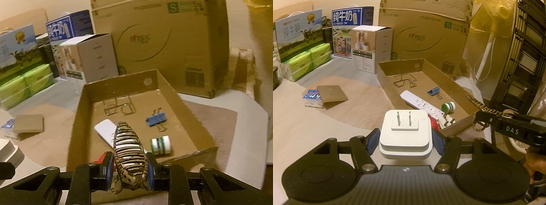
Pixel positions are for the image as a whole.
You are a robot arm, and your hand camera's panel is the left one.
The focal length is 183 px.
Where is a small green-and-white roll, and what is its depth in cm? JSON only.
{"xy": [160, 144], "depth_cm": 30.1}
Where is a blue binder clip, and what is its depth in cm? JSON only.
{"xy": [156, 119], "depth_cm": 39.0}
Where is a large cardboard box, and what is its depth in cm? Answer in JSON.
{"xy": [163, 41], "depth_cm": 44.7}
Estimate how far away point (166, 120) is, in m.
0.40
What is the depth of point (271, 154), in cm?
71.5
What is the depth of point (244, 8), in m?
0.69
